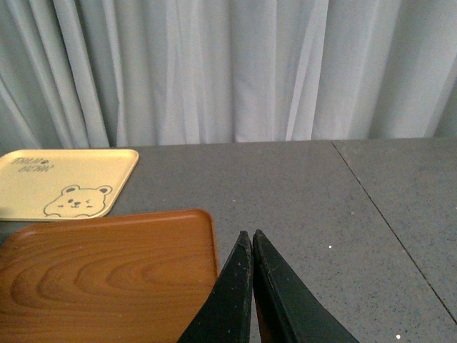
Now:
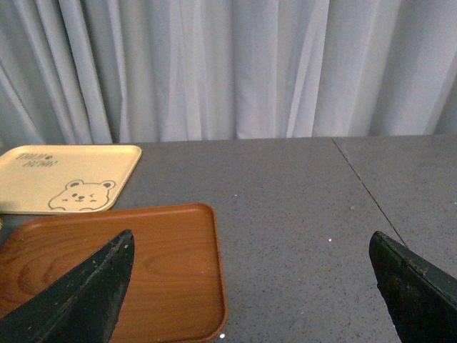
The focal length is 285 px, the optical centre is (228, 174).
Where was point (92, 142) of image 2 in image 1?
[89, 146]
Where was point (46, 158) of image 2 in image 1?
[42, 162]
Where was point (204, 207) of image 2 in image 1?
[202, 213]
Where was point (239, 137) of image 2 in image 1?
[238, 140]
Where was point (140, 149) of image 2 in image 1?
[137, 153]
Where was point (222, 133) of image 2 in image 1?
[220, 136]
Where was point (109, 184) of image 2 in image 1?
[106, 190]
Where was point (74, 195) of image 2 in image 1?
[70, 201]
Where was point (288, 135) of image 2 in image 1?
[287, 138]
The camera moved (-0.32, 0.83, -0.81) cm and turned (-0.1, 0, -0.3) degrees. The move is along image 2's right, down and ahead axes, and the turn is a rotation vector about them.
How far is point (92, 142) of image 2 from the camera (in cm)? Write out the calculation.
Match in image 1: (89, 146)
Lens distortion: small
With the camera's turn undone = (89, 146) rotated by (0.1, 0, 0.3) degrees = (89, 145)
Shift in x = 89 - 92 = -3 px, too small to triangulate
Depth ~ 69.3 cm
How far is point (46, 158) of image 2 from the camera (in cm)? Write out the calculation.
Match in image 1: (42, 162)
Lens distortion: small
With the camera's turn undone = (42, 162) rotated by (0.1, 0, 0.3) degrees = (42, 161)
Shift in x = 42 - 46 = -4 px, too small to triangulate
Depth ~ 63.1 cm
